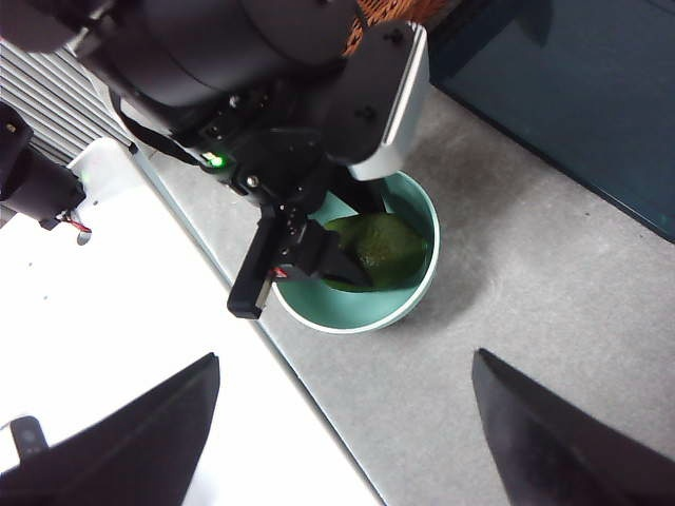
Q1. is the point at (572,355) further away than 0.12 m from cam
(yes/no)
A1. yes

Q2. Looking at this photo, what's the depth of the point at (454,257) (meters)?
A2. ~0.345 m

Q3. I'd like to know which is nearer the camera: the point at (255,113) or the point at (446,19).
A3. the point at (255,113)

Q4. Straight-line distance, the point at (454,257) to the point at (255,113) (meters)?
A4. ~0.194 m

